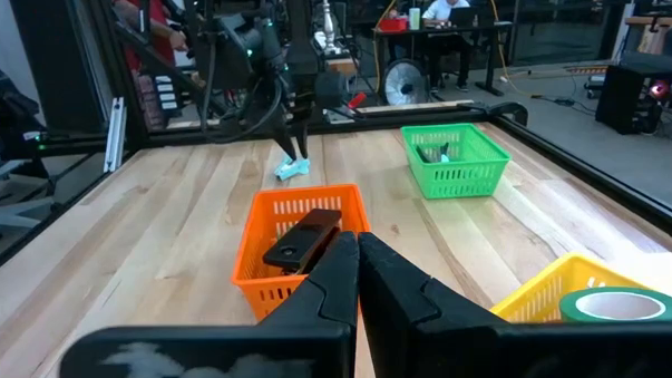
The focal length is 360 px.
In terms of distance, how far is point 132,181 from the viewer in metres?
0.577

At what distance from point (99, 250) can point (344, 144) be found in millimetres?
419

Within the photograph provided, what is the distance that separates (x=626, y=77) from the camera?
8.265 feet

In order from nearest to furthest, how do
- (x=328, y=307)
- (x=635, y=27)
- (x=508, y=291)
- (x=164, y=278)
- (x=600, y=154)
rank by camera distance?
(x=328, y=307) < (x=508, y=291) < (x=164, y=278) < (x=600, y=154) < (x=635, y=27)

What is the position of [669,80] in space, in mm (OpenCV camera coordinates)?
(2179, -707, 2394)

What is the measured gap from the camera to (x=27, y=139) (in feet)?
2.304

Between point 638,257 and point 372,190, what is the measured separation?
0.966ft

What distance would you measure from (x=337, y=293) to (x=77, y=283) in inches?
15.69

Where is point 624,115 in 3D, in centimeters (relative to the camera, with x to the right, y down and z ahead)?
(202.5, -51.6, 255.6)

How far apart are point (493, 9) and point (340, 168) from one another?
3.296 meters

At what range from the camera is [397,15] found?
9.598ft

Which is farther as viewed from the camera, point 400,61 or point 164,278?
point 400,61

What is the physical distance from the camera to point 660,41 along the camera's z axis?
9.250ft

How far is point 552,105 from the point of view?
3.168 m

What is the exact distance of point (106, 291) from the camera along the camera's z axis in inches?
13.63

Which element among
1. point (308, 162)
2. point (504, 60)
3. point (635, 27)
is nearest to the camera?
point (308, 162)

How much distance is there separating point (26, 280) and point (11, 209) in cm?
233.6

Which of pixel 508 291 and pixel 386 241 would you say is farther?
pixel 386 241

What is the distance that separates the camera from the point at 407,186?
20.03 inches

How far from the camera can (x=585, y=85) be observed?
3.368 m

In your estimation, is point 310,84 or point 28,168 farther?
point 28,168

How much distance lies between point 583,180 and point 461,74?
10.521 ft

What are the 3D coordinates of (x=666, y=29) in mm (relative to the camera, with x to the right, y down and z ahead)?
(2503, -1205, 2778)
